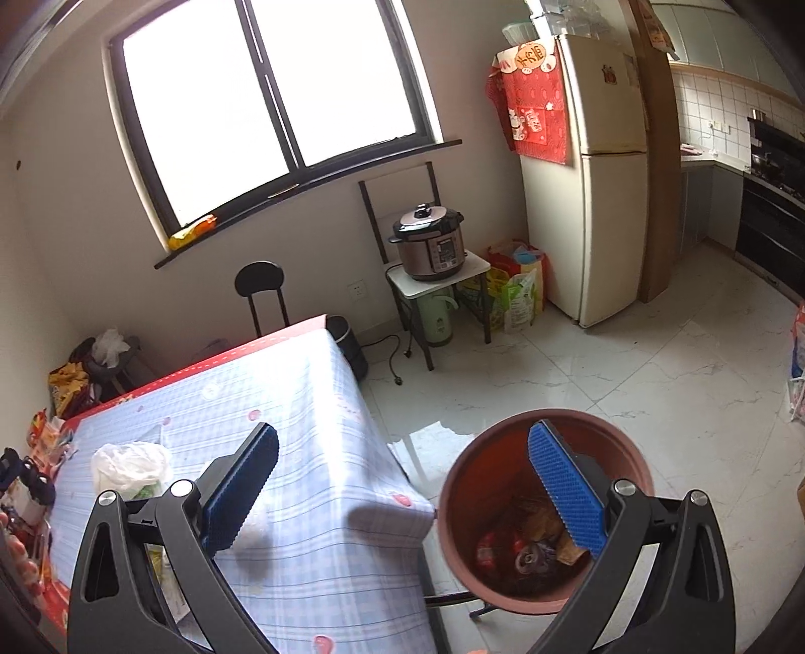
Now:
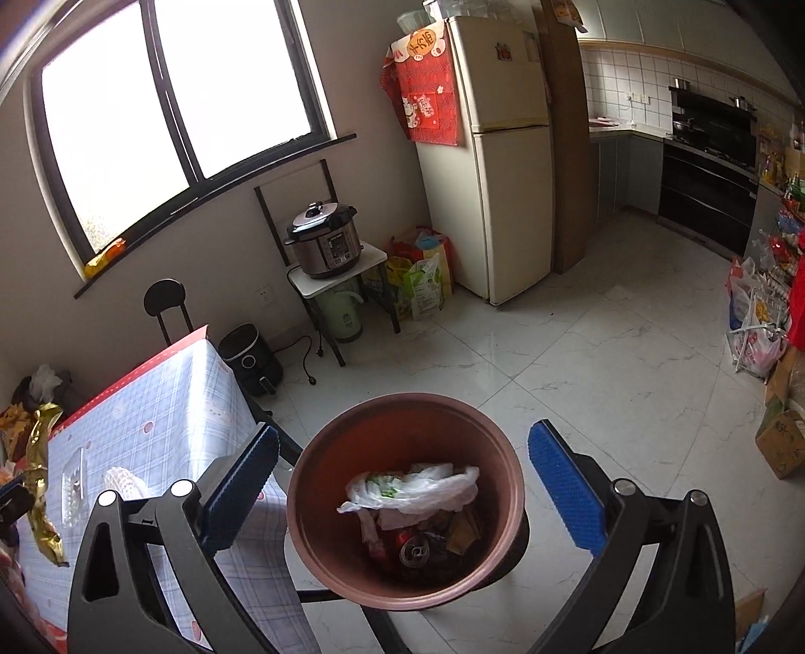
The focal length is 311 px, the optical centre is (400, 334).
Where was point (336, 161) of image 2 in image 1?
[441, 164]
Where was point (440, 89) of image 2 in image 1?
[550, 106]
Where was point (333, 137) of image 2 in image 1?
[439, 140]
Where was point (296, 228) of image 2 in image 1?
[403, 227]
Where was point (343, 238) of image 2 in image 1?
[452, 244]
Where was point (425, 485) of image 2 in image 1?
hidden
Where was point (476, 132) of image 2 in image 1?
[585, 153]
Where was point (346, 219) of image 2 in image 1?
[454, 224]
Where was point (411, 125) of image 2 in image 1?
[517, 137]
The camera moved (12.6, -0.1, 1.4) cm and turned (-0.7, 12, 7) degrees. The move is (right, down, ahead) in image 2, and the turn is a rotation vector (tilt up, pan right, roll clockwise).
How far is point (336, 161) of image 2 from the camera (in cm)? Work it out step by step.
Match in image 1: (441, 164)
Lens distortion: too large to triangulate
Depth by eye ≈ 130.6 cm
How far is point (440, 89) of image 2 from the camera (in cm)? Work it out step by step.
Match in image 1: (550, 106)
Lens distortion: too large to triangulate
Depth by eye ≈ 93.8 cm
